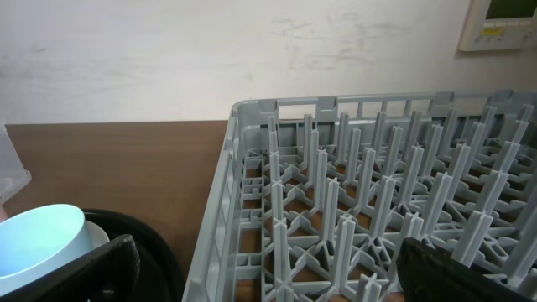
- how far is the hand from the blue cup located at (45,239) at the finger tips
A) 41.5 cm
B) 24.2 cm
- B) 24.2 cm
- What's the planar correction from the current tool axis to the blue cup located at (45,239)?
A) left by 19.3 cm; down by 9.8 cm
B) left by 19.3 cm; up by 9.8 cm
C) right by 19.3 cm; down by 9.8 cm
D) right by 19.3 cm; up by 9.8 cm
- A) left by 19.3 cm; down by 9.8 cm
